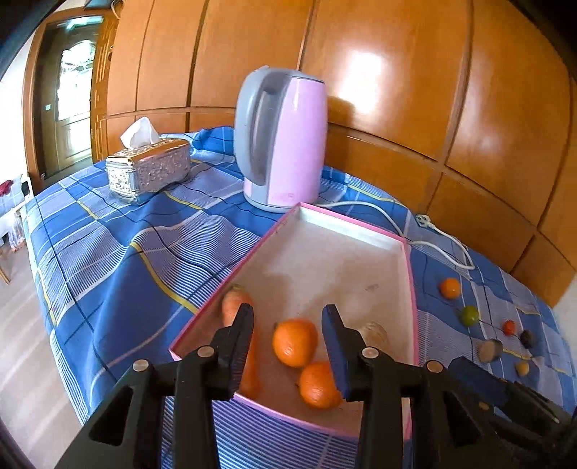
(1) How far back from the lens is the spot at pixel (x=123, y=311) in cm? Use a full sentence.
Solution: The distance from the camera to the spot at pixel (x=123, y=311) is 16.0 cm.
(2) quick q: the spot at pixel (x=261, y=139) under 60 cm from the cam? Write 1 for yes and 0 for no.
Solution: 1
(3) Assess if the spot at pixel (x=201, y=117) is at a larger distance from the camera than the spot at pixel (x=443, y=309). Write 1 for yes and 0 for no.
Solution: 1
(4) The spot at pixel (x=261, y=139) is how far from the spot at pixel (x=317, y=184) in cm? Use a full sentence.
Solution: A straight line from the spot at pixel (x=317, y=184) to the spot at pixel (x=261, y=139) would be 13.8 cm long.
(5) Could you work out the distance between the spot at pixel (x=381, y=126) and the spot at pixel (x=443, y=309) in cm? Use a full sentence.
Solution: The distance from the spot at pixel (x=381, y=126) to the spot at pixel (x=443, y=309) is 40.9 cm.
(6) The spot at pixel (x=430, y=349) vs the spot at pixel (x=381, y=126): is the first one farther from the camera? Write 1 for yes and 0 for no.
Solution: 0
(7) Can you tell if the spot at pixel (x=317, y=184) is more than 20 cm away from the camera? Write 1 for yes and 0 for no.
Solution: 1
